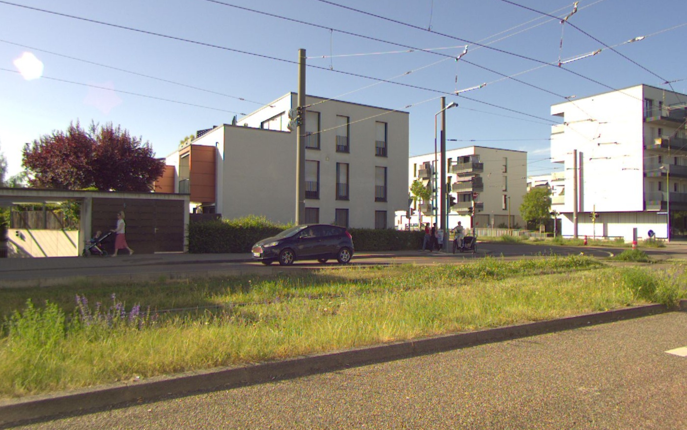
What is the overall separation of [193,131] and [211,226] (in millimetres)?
13819

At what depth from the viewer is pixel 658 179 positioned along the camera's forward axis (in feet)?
188

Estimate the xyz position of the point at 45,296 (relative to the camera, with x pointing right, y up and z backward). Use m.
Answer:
(-4.92, -1.30, -7.69)

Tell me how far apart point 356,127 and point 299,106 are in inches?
316

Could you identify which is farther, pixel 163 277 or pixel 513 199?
pixel 513 199

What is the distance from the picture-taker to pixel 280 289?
10.0m

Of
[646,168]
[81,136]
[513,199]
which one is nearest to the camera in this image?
[81,136]

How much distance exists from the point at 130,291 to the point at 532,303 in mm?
7081

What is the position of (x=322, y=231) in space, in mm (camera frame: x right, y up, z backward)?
(-801, -581, -17857)

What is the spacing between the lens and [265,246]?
16.9 m

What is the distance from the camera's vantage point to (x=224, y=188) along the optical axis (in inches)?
1040

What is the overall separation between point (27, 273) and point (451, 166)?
71839mm

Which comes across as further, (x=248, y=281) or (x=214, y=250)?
(x=214, y=250)

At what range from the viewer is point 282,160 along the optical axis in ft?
93.8

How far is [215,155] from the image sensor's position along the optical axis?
89.1 ft

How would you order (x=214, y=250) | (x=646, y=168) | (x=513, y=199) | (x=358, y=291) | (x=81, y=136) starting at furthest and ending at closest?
(x=513, y=199) → (x=646, y=168) → (x=81, y=136) → (x=214, y=250) → (x=358, y=291)

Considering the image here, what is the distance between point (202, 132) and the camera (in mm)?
29474

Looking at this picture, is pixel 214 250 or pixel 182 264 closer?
pixel 182 264

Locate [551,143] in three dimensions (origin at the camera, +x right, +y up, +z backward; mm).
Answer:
(26429, 8762, -64044)

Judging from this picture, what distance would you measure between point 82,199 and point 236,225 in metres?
6.71

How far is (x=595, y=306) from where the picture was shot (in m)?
7.65

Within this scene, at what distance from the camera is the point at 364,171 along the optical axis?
106 ft

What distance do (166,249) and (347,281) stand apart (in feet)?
41.2
